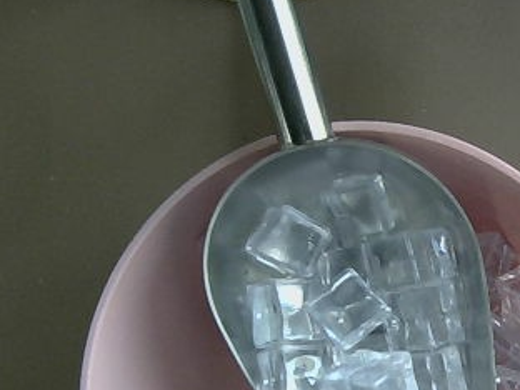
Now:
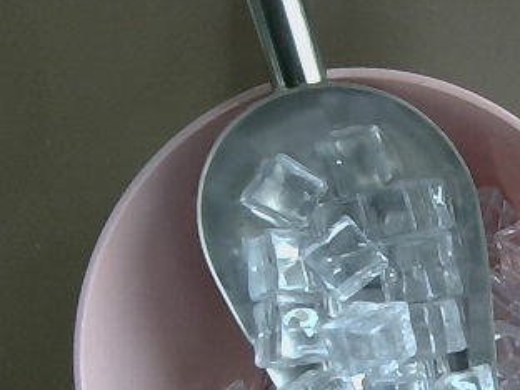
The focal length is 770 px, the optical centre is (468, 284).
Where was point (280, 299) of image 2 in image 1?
[285, 347]
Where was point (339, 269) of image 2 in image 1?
[342, 319]
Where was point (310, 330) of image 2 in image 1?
[314, 379]
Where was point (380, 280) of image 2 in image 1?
[383, 328]
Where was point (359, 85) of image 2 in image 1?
[363, 141]
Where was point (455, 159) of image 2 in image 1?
[458, 212]
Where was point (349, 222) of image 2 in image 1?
[352, 273]
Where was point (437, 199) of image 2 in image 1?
[439, 248]
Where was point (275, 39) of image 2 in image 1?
[282, 95]
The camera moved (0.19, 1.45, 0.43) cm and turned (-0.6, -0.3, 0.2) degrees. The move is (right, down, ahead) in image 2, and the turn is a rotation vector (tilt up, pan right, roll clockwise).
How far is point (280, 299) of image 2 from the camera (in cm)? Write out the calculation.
In image 1: (285, 347)
Lens distortion: small
Without the rotation = (285, 347) rotated by (0.6, 0.3, -0.2) degrees = (290, 339)
Parallax in y = 339 - 299 = 40 px
Pixels from centre = 339 - 284 = 55 px
Depth = (focal length * move down - pixels from centre * move ahead) / parallax = (770 * 1.45 - 55 * 0.43) / 40 = (1116.5 - 23.65) / 40 = 1092.85 / 40 = 27.3 cm
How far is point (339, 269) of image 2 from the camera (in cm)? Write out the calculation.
In image 1: (342, 319)
Lens distortion: small
Without the rotation = (342, 319) rotated by (0.6, 0.3, -0.2) degrees = (346, 311)
Parallax in y = 311 - 269 = 42 px
Pixels from centre = 311 - 284 = 27 px
Depth = (focal length * move down - pixels from centre * move ahead) / parallax = (770 * 1.45 - 27 * 0.43) / 42 = (1116.5 - 11.61) / 42 = 1104.89 / 42 = 26.3 cm
